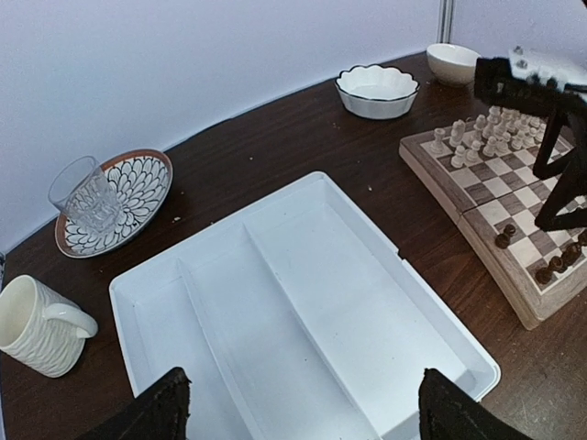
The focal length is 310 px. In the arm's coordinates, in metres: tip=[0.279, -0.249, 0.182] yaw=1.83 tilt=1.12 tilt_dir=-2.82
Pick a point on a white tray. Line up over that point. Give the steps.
White tray: pixel (304, 334)
Spot straight below the gripper: (327, 421)
Offset right in the image ≈ -0.018 m
Offset up in the image ≈ 0.081 m
Image right, in the arm's axes = (cos(yaw), sin(yaw)) = (cos(1.83), sin(1.83)) = (-0.256, 0.967)
Image up, in the arm's axes = (-sin(yaw), cos(yaw)) = (-0.967, -0.256)
Move = offset right × image right + offset up × image up = -0.018 × (-0.256, 0.967) + 0.081 × (-0.967, -0.256) = (-0.074, -0.038) m
New position = tip + move = (0.279, -0.249) + (-0.074, -0.038) = (0.205, -0.287) m
Length of the move = √((-0.074)² + (-0.038)²) = 0.083 m
Lined up to begin with (within 0.02 m)? 0.083 ≥ 0.02, so no
